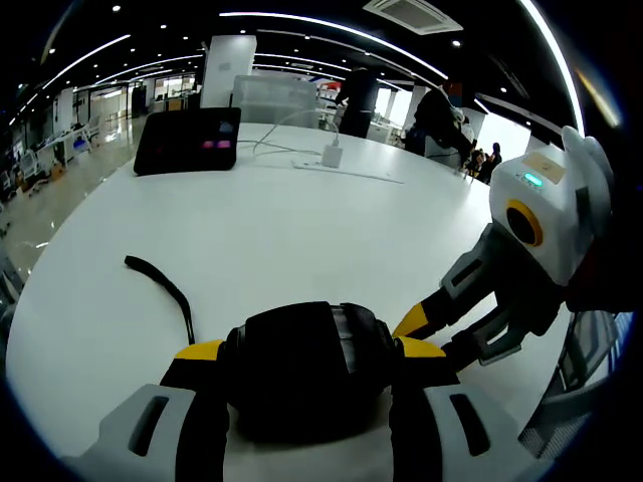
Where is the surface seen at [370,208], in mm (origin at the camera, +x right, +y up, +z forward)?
(96, 66, 374)

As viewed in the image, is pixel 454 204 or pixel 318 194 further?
pixel 454 204

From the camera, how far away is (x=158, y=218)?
0.780 feet

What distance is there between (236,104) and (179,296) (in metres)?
1.09

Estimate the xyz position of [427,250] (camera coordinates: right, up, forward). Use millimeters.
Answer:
(176, -9, 307)

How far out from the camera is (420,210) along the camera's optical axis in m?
0.43

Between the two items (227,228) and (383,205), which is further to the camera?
(383,205)

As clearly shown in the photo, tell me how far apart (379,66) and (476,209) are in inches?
244.55

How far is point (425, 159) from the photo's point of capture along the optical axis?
113.9 cm

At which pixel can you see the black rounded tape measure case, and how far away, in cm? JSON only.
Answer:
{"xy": [306, 366], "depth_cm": 7.1}

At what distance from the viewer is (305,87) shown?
0.94 m

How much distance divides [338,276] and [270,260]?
0.246ft

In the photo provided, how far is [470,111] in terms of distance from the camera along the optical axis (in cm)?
392.6

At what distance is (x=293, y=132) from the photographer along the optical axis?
82.1 cm

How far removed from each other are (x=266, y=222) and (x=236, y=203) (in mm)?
66

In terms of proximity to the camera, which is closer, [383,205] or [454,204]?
[383,205]

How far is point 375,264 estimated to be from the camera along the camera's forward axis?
255 millimetres

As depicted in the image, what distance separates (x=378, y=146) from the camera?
0.98 metres
